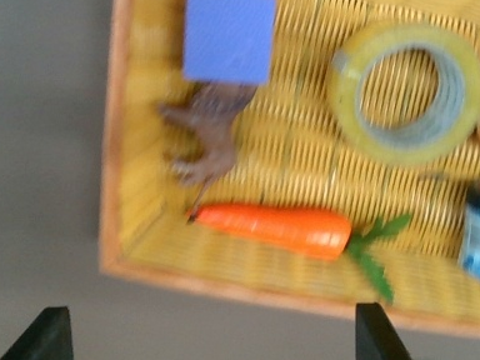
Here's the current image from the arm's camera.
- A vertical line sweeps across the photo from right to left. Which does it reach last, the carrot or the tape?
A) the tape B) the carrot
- B) the carrot
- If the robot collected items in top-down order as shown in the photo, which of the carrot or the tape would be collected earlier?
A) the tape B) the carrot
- A) the tape
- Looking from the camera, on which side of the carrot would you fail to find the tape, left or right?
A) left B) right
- A) left
